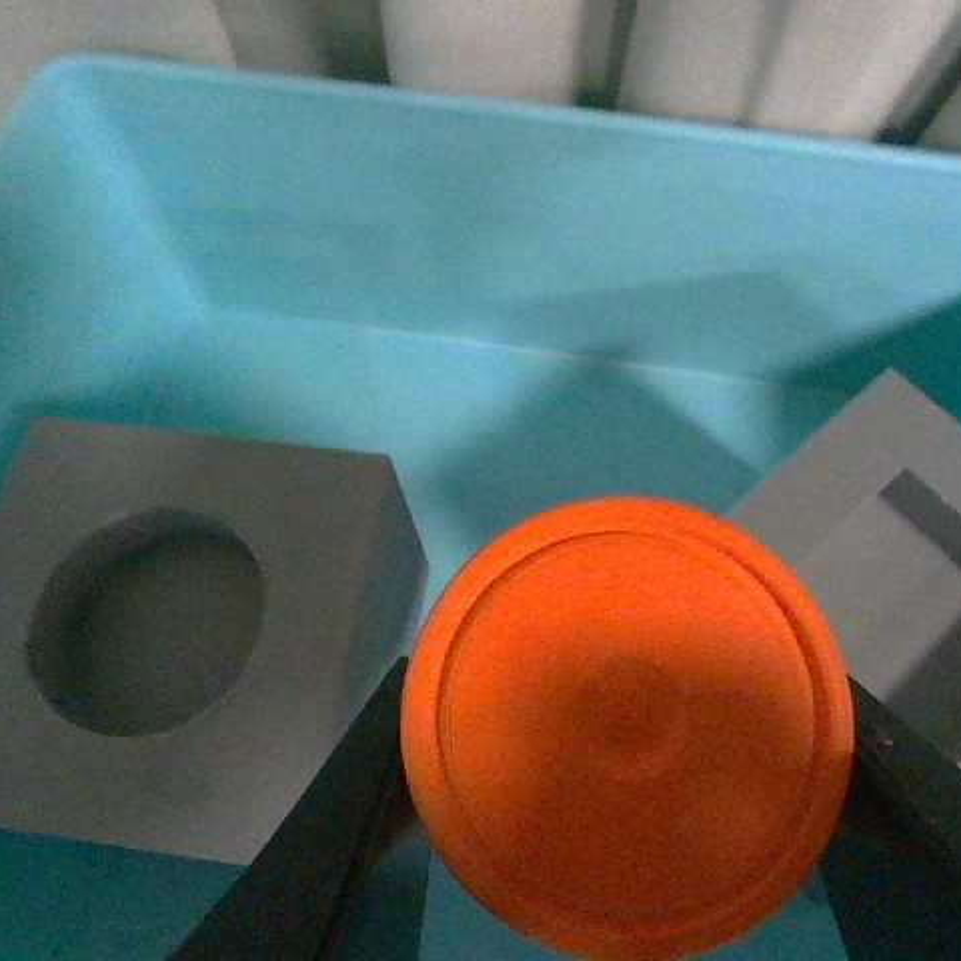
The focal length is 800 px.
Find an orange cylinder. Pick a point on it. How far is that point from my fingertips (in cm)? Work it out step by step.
Where the fingertips would meet: pixel (572, 669), depth ≈ 10.0 cm
Orange cylinder: pixel (625, 705), depth ≈ 8.1 cm
Forward = object depth − fingertip depth = 8.1 − 10.0 = -1.9 cm
Right of the fingertips ≈ 0.4 cm
Down from the fingertips ≈ 0.0 cm
Total distance = √(forward² + right² + down²) = √((-1.9)² + 0.4² + 0.0²) = 1.9 cm
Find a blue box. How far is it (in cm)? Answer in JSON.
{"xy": [545, 305], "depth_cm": 27.3}
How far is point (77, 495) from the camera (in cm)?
18.1
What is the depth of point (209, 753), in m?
0.157
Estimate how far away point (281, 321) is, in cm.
30.2
